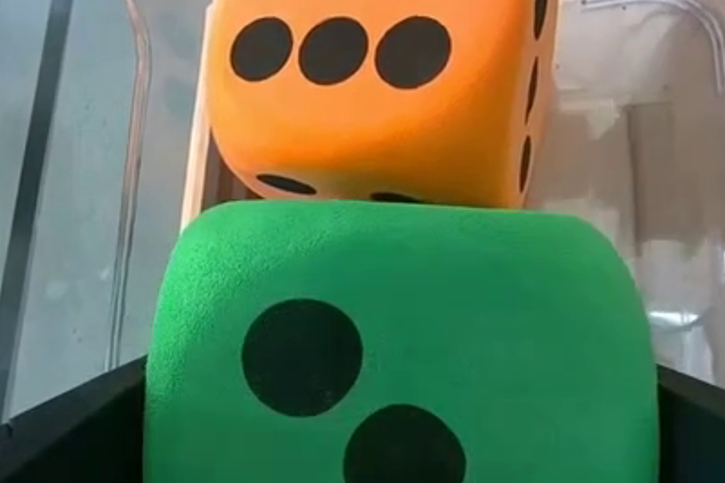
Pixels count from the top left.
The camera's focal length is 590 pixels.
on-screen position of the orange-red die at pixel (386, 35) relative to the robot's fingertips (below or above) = above
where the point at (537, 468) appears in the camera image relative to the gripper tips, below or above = below
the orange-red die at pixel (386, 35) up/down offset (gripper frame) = up: 2.4in
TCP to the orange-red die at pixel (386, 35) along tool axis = 1.7in
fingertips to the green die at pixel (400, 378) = 1.0in
